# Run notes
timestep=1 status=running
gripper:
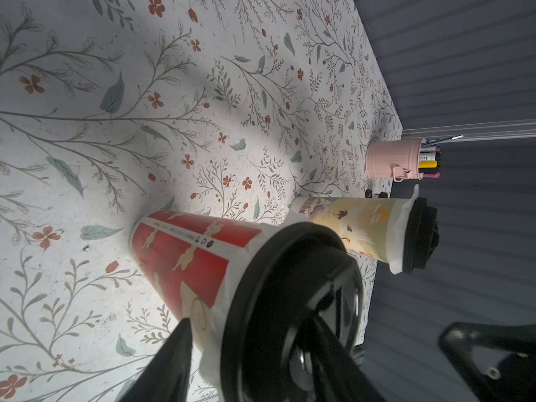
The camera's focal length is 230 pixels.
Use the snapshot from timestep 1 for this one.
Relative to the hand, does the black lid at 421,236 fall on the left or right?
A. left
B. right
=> B. right
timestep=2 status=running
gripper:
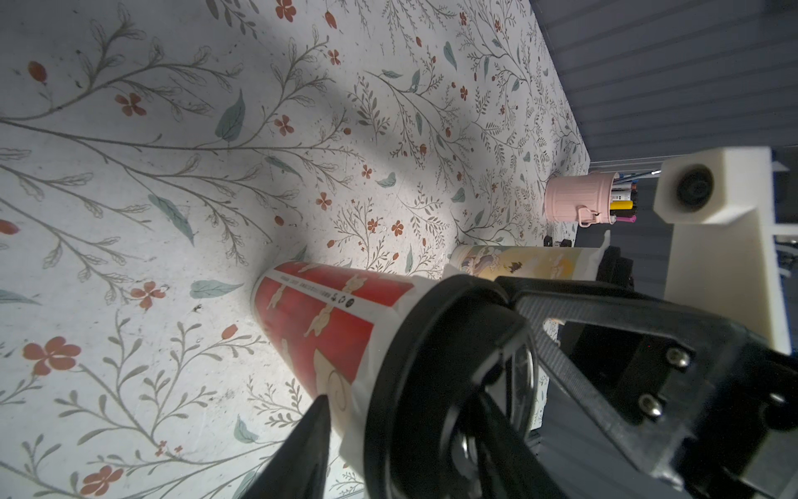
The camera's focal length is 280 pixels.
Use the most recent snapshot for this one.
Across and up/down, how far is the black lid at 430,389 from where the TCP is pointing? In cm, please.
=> 0.9 cm to the right, 1.9 cm up.
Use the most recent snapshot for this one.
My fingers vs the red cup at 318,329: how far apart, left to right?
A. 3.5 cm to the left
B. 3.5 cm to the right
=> A. 3.5 cm to the left
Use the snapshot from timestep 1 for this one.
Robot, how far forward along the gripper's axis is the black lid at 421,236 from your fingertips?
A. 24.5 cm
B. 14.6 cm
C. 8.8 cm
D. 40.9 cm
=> B. 14.6 cm
